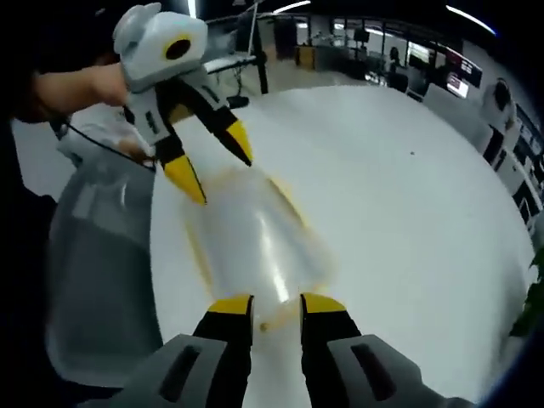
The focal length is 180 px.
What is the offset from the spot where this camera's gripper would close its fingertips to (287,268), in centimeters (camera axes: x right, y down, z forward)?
(0.5, 1.9, 9.1)

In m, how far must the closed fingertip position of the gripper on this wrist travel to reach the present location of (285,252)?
0.104

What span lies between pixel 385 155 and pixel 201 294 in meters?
0.431

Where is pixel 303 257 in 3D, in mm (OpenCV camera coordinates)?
(38, 62, 225)

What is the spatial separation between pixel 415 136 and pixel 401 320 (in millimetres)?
504

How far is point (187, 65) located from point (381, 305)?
35.0 centimetres

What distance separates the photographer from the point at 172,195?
31.1cm

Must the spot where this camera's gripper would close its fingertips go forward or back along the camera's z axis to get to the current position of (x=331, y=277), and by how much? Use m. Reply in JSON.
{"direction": "forward", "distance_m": 0.078}

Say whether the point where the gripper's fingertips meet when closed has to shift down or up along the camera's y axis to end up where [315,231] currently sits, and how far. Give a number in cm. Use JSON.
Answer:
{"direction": "up", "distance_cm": 2.4}

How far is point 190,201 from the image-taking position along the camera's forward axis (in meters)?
0.297

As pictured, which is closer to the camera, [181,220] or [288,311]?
[288,311]

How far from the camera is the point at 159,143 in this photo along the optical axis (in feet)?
0.415

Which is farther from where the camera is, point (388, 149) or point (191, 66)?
point (388, 149)

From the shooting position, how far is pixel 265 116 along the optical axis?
0.459 m

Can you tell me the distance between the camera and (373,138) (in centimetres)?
37.1

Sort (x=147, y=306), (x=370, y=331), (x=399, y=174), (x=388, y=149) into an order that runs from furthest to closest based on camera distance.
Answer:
(x=388, y=149) → (x=399, y=174) → (x=147, y=306) → (x=370, y=331)

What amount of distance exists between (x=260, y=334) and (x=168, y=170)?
7.80 inches

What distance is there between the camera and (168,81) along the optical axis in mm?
123

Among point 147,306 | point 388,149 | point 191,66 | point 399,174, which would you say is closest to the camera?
point 191,66

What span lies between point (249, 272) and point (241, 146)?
0.498ft

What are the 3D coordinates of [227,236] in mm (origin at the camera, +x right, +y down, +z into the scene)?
(-68, 39, 252)

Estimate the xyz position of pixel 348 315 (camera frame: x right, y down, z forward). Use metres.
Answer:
(0.037, 0.054, 0.075)

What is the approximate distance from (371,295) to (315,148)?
0.291 m

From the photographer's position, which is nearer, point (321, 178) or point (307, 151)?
point (321, 178)

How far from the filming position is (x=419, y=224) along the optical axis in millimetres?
230

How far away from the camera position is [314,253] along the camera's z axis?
0.226 metres

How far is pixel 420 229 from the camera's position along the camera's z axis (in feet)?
0.738
